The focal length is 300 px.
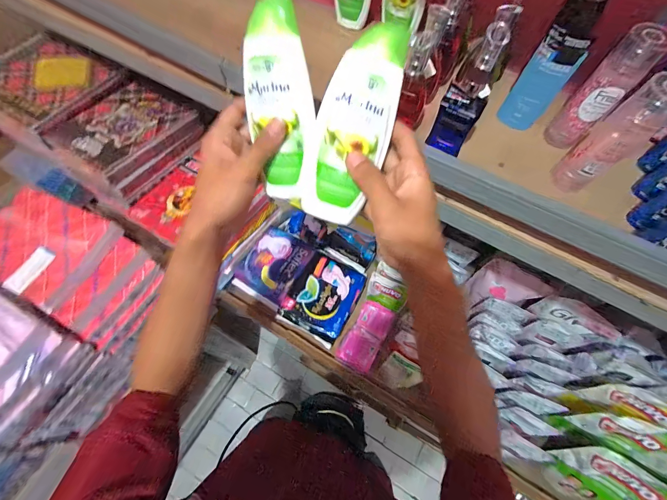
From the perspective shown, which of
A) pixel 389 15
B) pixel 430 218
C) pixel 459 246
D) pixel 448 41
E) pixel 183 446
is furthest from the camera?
pixel 183 446

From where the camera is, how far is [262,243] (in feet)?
2.477

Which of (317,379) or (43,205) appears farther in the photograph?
(317,379)

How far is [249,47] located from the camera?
26.9 centimetres

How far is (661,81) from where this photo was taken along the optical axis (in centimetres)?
29.7

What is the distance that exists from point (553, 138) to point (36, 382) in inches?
33.43

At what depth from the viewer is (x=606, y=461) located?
1.661ft

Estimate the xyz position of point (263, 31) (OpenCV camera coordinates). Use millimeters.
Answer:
(-59, -187, 258)

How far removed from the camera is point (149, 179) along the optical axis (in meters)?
0.681

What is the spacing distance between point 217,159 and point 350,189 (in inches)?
5.05

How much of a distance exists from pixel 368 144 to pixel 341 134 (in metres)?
0.025

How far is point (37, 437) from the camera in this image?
1.634ft

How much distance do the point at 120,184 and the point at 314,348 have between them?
0.552m

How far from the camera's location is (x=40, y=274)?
48.3cm

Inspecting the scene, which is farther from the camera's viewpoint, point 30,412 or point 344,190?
point 30,412

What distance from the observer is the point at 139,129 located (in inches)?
25.92

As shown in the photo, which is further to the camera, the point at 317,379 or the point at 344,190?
the point at 317,379

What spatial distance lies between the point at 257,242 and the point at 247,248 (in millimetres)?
28

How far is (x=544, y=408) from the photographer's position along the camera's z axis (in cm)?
57.8

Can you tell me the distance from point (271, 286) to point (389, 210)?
0.502 metres

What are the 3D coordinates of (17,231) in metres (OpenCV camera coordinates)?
(-0.541, -0.032, 0.518)

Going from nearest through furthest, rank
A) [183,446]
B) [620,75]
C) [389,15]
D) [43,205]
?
[620,75], [389,15], [43,205], [183,446]

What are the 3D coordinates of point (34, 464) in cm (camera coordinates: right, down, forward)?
(-51.1, 36.7, 51.6)
